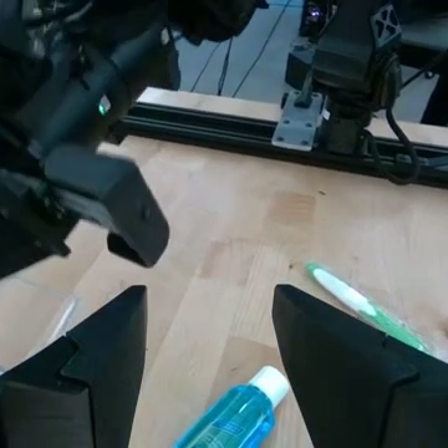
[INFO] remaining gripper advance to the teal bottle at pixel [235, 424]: 9.0 centimetres.
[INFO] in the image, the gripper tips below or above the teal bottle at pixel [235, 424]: Above.
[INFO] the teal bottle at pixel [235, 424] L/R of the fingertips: Right.
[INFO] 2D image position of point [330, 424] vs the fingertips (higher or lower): Lower.
